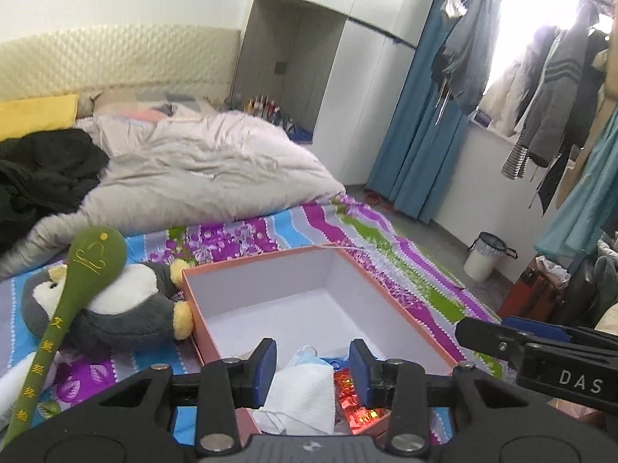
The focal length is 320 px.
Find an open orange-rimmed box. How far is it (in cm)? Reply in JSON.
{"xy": [396, 311], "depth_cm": 53.2}
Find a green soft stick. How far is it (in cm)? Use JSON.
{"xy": [68, 311], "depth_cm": 36.3}
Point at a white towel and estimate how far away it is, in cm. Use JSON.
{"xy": [306, 393], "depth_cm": 39.4}
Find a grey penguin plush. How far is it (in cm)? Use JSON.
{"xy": [119, 311], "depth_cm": 40.4}
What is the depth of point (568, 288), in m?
1.295
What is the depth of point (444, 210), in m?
2.363
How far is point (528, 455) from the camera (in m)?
0.047
